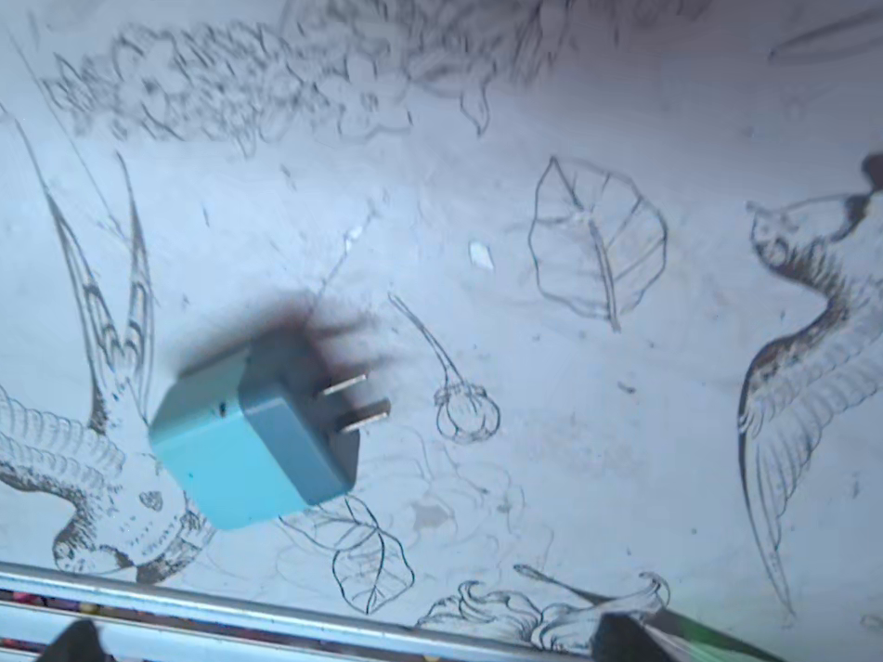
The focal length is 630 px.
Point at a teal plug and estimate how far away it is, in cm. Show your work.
Position in the image: (255, 425)
Endpoints: (175, 479), (343, 395)
Span in pixels = sqrt((343 - 175)^2 + (479 - 395)^2) = 188 px
Actual span: about 5.1 cm
Depth = focal length * actual span / span in pixels = 630 * 5.1 / 188 = 17.1 cm
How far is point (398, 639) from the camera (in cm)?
24.0
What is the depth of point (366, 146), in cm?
15.5
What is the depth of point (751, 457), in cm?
19.1
